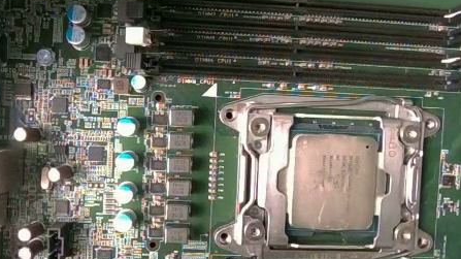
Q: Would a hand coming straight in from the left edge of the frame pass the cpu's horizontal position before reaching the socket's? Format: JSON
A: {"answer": "no"}
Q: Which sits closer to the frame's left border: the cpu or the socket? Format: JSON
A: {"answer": "the socket"}
